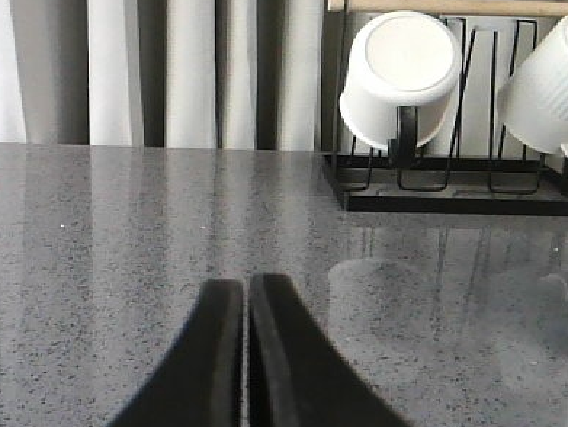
Estimate the true distance between pixel <32, 141> and pixel <3, 326>.
Answer: 16.0 in
Quick one: depth of pixel <32, 141>?
Answer: 30.4 in
How much extra distance from the camera does pixel <567, 61> have compared with pixel <225, 308>?
Answer: 18.3 in
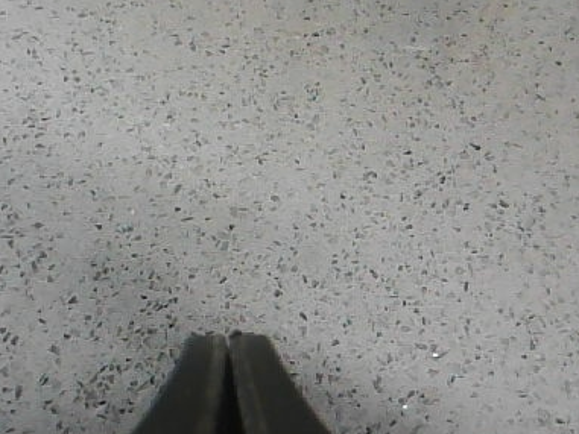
Estimate the true distance between pixel <167, 425> and pixel <298, 296>.
Answer: 5.9 in
Quick one: depth of pixel <377, 307>?
Answer: 9.3 in
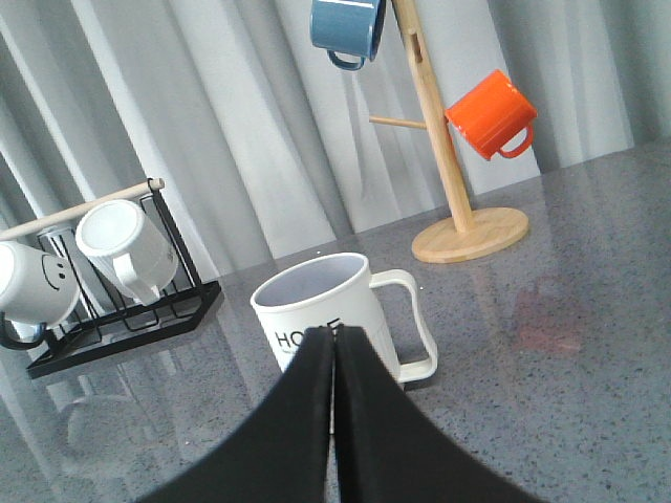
Estimate the true distance between pixel <275, 114> and pixel <122, 466>.
Answer: 19.8 in
Quick one: depth of pixel <122, 466>?
Answer: 15.1 in
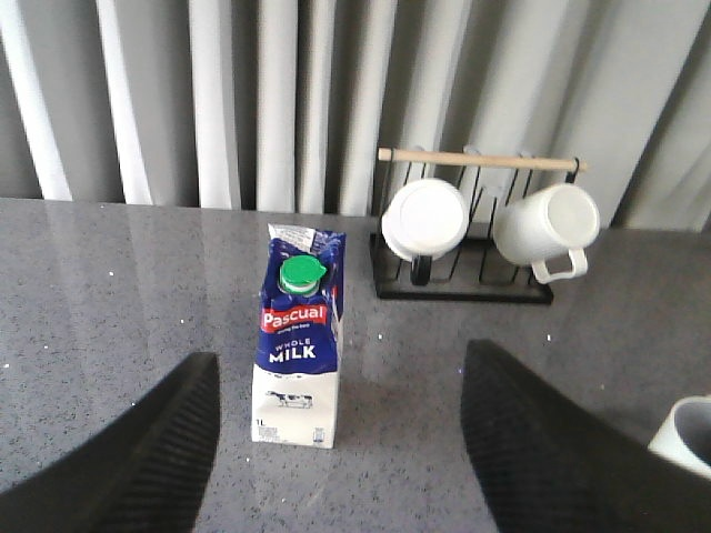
Estimate the true distance between pixel <86, 335> and pixel <372, 446>.
Answer: 13.0 in
Quick one: depth of pixel <52, 23>?
Answer: 26.3 in
